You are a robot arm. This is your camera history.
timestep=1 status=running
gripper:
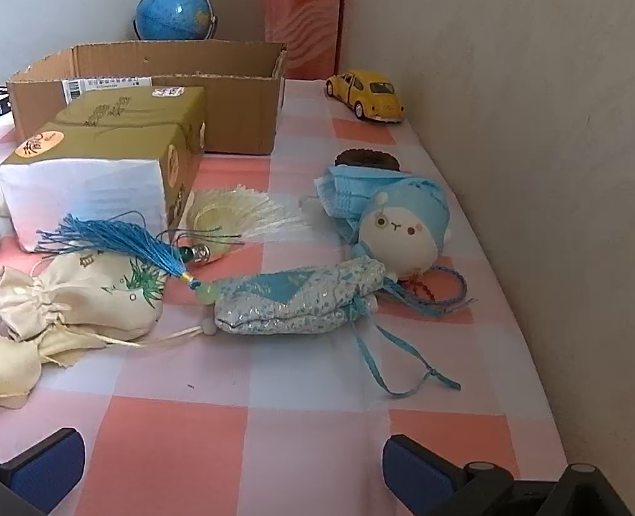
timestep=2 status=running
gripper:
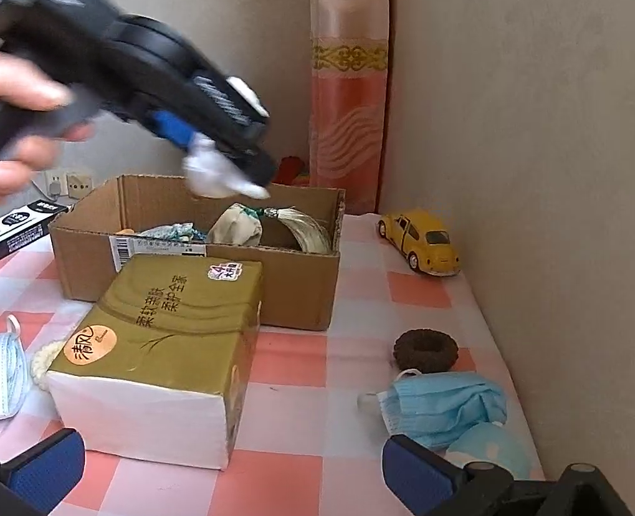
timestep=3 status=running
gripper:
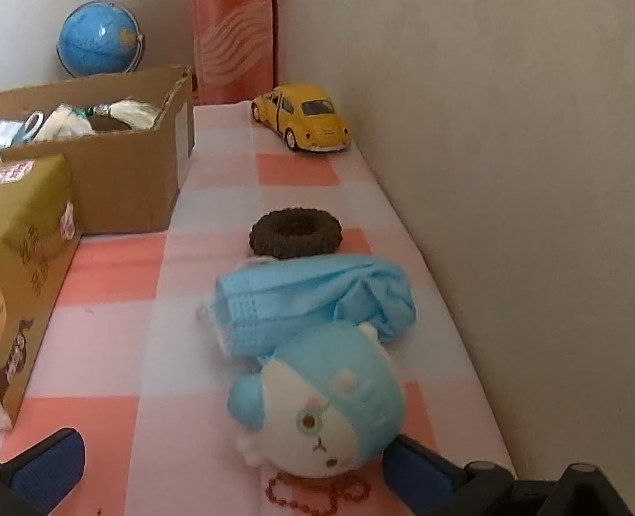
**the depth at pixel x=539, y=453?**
0.146 m

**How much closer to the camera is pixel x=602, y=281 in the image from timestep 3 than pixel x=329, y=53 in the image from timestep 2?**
0.696 m

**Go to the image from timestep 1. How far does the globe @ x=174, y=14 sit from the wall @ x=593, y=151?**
1.082 m

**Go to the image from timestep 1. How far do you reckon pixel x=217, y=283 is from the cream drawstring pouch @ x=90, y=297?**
0.057 m

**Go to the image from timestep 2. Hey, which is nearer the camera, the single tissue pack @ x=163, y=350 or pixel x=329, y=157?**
the single tissue pack @ x=163, y=350

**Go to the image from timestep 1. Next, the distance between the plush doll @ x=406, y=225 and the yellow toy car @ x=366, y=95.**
0.269 m

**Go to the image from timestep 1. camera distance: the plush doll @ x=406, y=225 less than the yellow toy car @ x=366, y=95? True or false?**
true

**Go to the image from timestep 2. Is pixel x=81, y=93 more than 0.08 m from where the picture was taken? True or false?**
true

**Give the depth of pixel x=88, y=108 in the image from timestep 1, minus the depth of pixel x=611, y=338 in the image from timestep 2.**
0.051 m

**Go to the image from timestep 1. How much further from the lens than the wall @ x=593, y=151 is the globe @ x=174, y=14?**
0.807 m

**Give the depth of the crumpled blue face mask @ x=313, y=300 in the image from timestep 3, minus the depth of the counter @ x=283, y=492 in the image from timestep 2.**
-0.045 m

